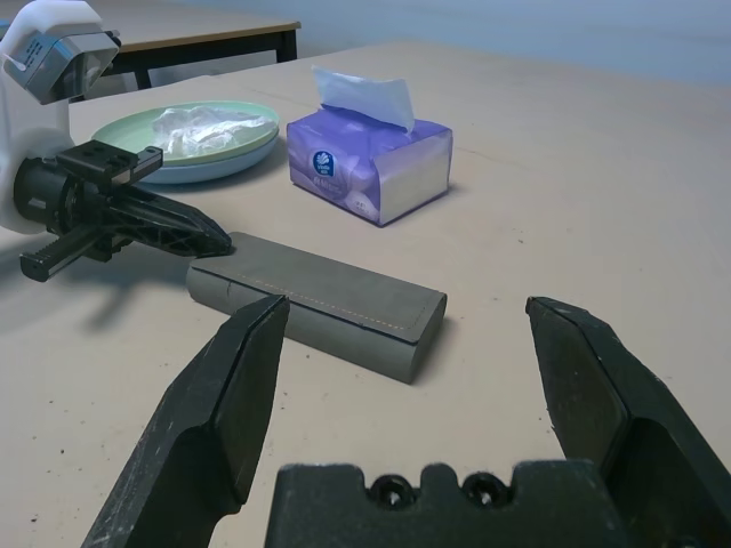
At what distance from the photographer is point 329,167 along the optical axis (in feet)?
1.213

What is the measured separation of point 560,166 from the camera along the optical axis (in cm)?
48.7

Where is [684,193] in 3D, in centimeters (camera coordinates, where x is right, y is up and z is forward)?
(31.9, 7.9, 43.7)

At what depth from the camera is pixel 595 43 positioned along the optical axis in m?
1.179

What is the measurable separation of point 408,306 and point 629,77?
0.920 m

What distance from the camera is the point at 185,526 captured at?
0.074 m

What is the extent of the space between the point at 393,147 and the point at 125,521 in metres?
0.323

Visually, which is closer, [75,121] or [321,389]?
[321,389]

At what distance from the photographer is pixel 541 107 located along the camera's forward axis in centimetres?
67.7

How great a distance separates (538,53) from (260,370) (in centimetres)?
146.1

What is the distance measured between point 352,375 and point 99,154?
0.646 feet

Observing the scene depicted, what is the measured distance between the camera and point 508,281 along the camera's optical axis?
0.310 meters

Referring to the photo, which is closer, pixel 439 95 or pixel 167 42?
pixel 439 95

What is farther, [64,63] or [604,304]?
[604,304]

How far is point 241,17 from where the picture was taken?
1466 millimetres

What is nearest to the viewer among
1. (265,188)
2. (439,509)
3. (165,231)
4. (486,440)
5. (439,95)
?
(439,509)

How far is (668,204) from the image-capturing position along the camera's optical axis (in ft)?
1.368

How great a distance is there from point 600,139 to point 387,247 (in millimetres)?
389

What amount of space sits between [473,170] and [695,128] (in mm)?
387

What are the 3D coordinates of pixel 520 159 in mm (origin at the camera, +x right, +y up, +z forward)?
(178, 128, 500)

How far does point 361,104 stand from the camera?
372 millimetres

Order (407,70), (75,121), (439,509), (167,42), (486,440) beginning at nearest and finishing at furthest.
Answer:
(439,509) < (486,440) < (75,121) < (407,70) < (167,42)

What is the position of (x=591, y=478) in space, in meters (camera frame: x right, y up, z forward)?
(0.032, -0.028, 0.061)
